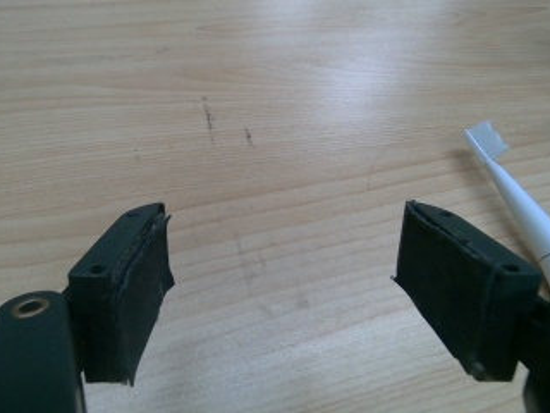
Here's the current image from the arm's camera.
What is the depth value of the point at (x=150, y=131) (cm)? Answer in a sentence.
The point at (x=150, y=131) has a depth from the camera of 21.0 cm.

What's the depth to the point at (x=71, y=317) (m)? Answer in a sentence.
In camera coordinates, the point at (x=71, y=317) has a depth of 0.064 m.

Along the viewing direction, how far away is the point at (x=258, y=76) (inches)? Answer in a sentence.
In this image, the depth of the point at (x=258, y=76) is roughly 9.9 in.

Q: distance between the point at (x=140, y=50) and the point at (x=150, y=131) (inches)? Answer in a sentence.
As the crow flies, the point at (x=140, y=50) to the point at (x=150, y=131) is 3.2 in.

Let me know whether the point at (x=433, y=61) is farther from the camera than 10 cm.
yes

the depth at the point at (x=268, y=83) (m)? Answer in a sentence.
The estimated depth of the point at (x=268, y=83) from the camera is 0.249 m.

